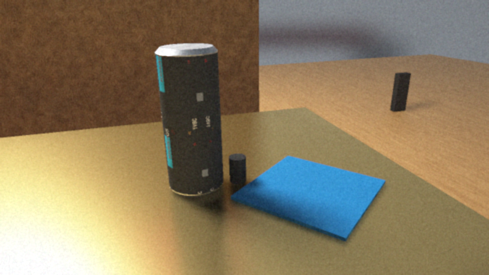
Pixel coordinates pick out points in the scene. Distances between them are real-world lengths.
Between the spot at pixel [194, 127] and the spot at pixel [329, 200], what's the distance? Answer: about 13.4cm
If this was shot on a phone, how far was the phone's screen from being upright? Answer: about 21°
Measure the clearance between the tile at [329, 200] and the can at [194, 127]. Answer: about 1.7cm
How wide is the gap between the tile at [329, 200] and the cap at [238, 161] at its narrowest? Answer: about 0.8cm
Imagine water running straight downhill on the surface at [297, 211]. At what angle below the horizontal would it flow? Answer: about 0°
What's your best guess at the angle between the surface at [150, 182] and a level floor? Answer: about 0°
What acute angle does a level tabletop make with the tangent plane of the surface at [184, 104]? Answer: about 90°
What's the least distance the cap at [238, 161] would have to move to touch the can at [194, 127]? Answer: about 0.6cm
